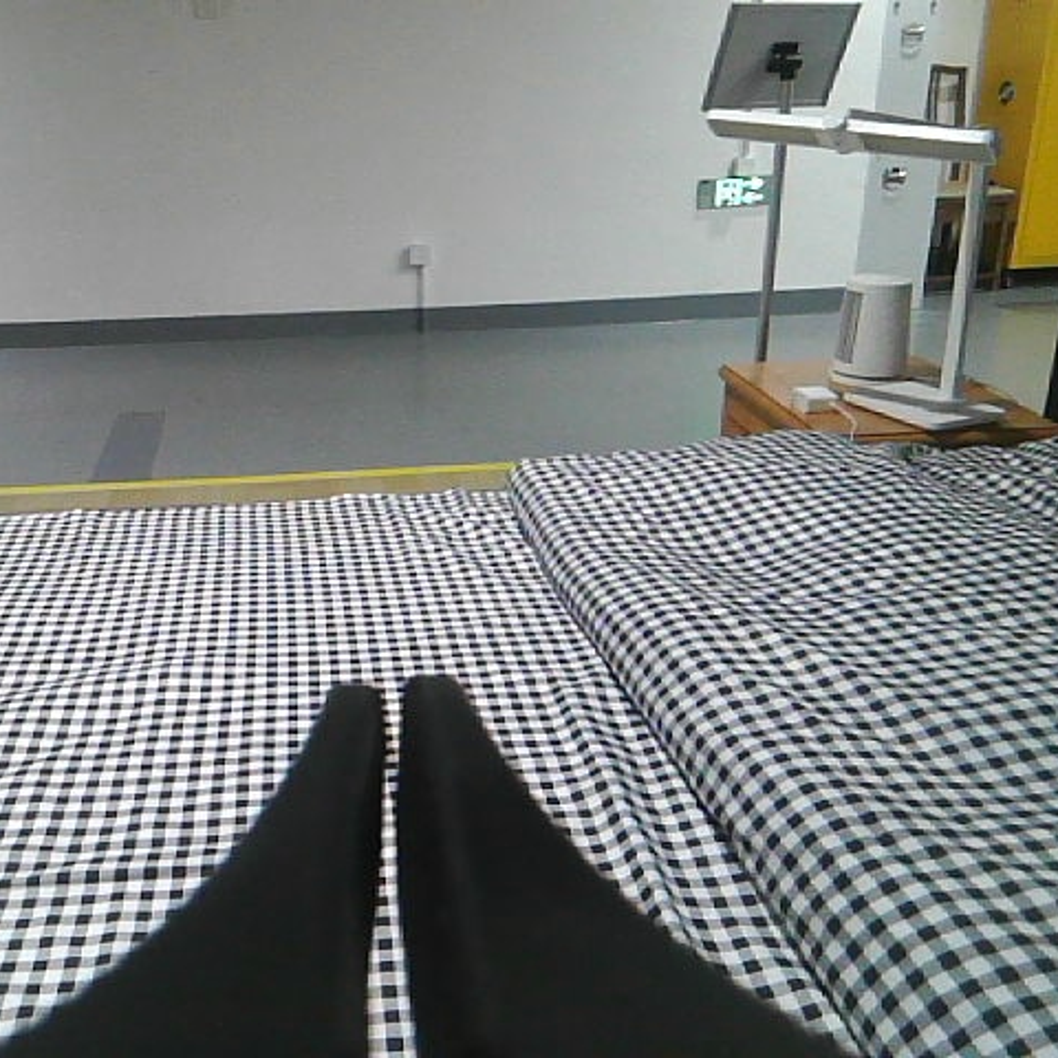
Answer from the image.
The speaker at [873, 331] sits 1.92 m from the camera.
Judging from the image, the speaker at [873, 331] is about 0.18 m long.
